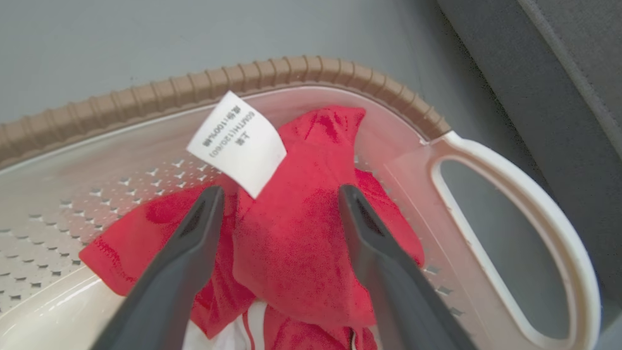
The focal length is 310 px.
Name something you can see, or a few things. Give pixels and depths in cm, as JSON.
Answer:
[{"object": "white tag", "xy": [238, 140], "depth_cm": 9.9}, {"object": "red garment", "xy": [292, 250], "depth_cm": 10.6}]

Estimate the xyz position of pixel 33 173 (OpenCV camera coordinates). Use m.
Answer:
(-0.092, 0.000, 0.094)

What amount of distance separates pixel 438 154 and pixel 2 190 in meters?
0.166

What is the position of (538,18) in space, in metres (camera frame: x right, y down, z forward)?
(0.189, -0.131, 0.258)

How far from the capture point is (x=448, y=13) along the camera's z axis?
0.354 m

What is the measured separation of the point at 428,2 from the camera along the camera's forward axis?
0.409 metres

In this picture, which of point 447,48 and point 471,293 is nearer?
point 471,293

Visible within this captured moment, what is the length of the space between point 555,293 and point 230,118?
1.312ft

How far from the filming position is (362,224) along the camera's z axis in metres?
0.085

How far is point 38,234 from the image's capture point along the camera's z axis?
0.424 ft

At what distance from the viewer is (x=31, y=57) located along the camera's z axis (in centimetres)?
23.1

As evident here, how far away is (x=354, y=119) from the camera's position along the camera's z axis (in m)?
0.139

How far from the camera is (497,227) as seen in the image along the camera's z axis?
0.336 m

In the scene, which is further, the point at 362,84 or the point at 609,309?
the point at 609,309

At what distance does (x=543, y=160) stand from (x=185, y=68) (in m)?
0.361

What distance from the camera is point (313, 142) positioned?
0.128m

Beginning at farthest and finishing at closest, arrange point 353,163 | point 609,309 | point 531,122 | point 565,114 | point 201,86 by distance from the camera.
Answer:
point 609,309, point 531,122, point 565,114, point 353,163, point 201,86
